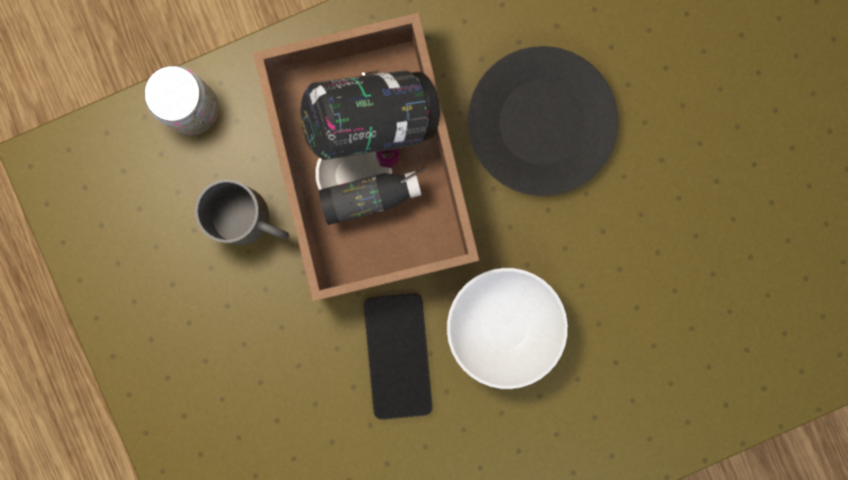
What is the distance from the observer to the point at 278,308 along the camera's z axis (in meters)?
1.691

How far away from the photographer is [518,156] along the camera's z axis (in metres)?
1.693

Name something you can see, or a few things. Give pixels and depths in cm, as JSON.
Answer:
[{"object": "mug", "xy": [234, 213], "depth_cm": 169.1}, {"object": "jar", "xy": [369, 113], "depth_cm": 151.9}]

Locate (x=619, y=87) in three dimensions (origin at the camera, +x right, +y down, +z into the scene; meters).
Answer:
(0.247, -0.193, 1.700)

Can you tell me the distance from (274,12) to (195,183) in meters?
0.734

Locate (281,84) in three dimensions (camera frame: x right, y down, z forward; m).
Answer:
(-0.180, -0.196, 1.697)

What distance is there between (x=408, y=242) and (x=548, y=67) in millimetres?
282

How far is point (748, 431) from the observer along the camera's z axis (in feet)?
5.535

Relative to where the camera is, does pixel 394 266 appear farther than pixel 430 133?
Yes

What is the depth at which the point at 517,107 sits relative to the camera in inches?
66.74

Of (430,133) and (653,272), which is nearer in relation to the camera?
(430,133)

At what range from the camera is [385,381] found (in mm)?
1680

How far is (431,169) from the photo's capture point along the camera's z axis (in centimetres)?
169.4

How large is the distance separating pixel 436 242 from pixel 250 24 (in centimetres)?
82.7

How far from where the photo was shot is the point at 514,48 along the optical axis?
1.702 meters

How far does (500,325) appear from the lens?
5.534ft

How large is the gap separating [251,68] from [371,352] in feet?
1.277
